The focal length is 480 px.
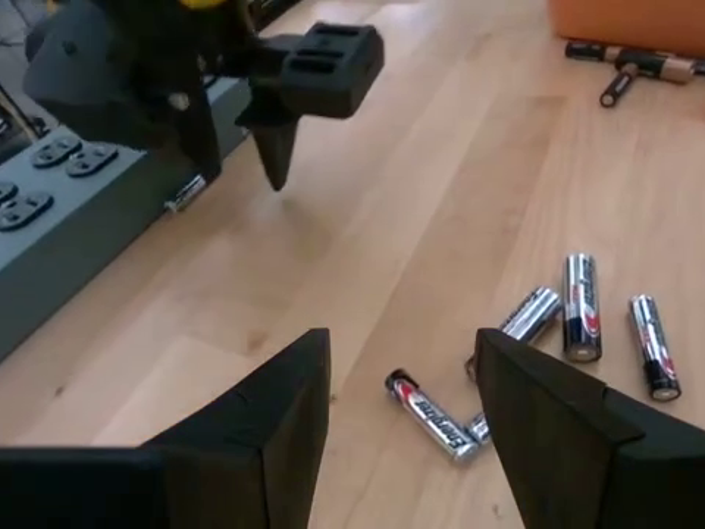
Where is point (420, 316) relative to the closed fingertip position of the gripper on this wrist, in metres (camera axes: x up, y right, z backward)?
(-0.004, 0.018, -0.114)

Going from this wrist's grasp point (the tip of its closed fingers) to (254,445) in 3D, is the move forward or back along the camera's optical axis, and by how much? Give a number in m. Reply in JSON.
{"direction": "back", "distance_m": 0.051}

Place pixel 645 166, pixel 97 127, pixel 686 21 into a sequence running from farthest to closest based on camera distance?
pixel 686 21
pixel 645 166
pixel 97 127

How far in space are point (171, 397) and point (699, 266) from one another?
248 mm

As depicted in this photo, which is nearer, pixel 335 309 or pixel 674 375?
pixel 674 375

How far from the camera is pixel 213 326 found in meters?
0.244

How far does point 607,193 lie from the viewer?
253 mm

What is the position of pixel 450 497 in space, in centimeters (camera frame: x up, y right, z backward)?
(-8.2, 3.4, -16.5)

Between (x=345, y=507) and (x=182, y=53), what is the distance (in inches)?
7.83

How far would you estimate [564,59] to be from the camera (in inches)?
14.27

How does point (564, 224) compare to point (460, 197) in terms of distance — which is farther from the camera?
point (460, 197)

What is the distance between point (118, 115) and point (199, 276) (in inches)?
4.12

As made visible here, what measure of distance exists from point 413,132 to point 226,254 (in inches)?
6.09

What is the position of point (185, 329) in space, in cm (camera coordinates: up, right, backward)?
(-3.4, -8.5, -24.6)

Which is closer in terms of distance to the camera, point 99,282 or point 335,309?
point 335,309

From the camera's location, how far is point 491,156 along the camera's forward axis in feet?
0.978

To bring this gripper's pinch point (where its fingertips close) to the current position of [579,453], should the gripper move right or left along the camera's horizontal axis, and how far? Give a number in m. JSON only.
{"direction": "right", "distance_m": 0.018}

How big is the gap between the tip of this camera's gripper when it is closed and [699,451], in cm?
6.1

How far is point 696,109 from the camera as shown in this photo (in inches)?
11.24

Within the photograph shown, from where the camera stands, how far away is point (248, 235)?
290mm

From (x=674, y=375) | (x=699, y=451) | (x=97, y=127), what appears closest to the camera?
(x=699, y=451)

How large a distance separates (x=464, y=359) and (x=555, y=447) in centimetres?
13.3

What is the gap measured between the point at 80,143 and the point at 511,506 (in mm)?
330

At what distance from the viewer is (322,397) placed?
0.092m

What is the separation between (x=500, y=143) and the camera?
0.306 metres

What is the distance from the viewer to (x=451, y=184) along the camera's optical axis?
11.29 inches

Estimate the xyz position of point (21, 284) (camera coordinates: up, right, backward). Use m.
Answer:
(-0.011, -0.177, -0.257)
